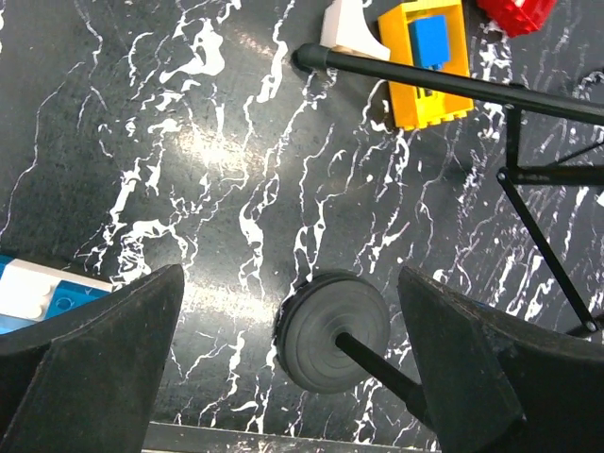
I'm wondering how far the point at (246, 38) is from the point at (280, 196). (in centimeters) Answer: Straight line: 12.7 centimeters.
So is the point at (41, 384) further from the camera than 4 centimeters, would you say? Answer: yes
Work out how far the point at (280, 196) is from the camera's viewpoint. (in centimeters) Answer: Around 31.5 centimeters.
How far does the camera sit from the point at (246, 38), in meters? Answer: I'd estimate 0.286 meters.
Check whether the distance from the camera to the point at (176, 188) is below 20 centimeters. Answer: no
